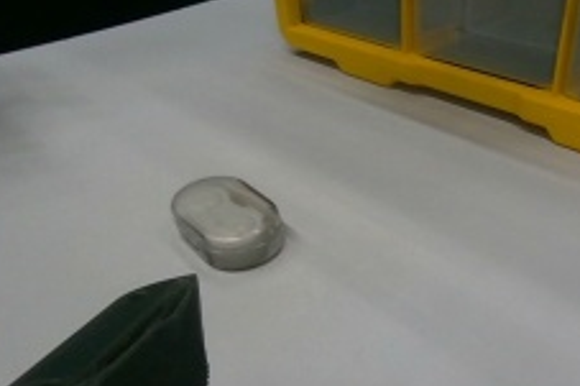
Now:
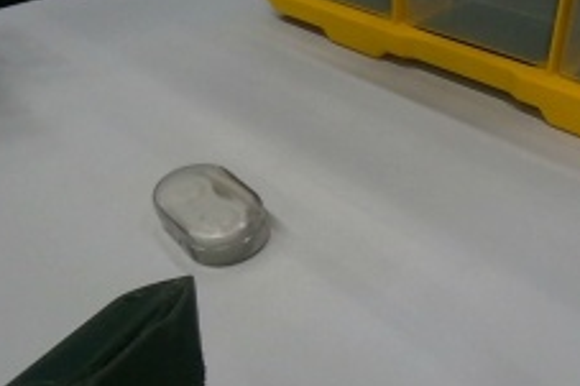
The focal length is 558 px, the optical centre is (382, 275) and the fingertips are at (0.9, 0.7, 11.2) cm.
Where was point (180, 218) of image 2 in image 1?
[197, 224]
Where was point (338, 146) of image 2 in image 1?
[351, 164]
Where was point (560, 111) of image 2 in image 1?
[567, 129]
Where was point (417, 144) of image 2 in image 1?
[428, 161]
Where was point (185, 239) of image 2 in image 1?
[201, 243]
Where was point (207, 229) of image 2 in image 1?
[224, 233]
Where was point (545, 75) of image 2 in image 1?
[551, 96]
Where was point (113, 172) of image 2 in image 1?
[131, 188]
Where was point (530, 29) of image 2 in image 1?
[535, 57]
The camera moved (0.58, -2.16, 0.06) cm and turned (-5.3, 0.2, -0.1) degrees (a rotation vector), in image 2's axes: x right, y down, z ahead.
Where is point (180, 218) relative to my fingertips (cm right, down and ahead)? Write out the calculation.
Same point in image 1: (197, 224)
Lens distortion: small
Without the rotation = (197, 224) rotated by (5.3, -0.2, 0.1) degrees = (193, 171)
Shift in y = 171 − 218 = -47 px
Pixels from centre = 171 − 275 = -104 px
Depth = (focal length × move down − pixels from centre × move ahead) ÷ shift = (558 × (-2.16) − (-104) × 0.06) ÷ (-47) = (-1205.28 − (-6.24)) ÷ (-47) = -1199.04 ÷ (-47) = 25.5 cm
Right of the camera = (x − centre x) × depth ÷ focal length = (180 − 382) × 25.5 ÷ 558 = -9.2 cm
Down from the camera = (y − centre y) × depth ÷ focal length = (218 − 275) × 25.5 ÷ 558 = -2.6 cm
Offset = (right, down, depth) − fingertips = (-9.2, -2.6, 25.5) − (0.9, 0.7, 11.2) = (-10.1, -3.3, 14.3) cm
Between the fingers? no
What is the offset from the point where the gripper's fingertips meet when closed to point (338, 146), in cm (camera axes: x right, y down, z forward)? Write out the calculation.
Same point in image 1: (351, 164)
Lens distortion: small
Without the rotation = (351, 164) rotated by (5.3, -0.2, 0.1) degrees = (349, 109)
Shift in y = 109 − 146 = -37 px
Pixels from centre = 109 − 275 = -166 px
Depth = (focal length × move down − pixels from centre × move ahead) ÷ shift = (558 × (-2.16) − (-166) × 0.06) ÷ (-37) = (-1205.28 − (-9.96)) ÷ (-37) = -1195.32 ÷ (-37) = 32.3 cm
Right of the camera = (x − centre x) × depth ÷ focal length = (338 − 382) × 32.3 ÷ 558 = -2.5 cm
Down from the camera = (y − centre y) × depth ÷ focal length = (146 − 275) × 32.3 ÷ 558 = -7.5 cm
Offset = (right, down, depth) − fingertips = (-2.5, -7.5, 32.3) − (0.9, 0.7, 11.2) = (-3.4, -8.2, 21.1) cm
Between the fingers? no
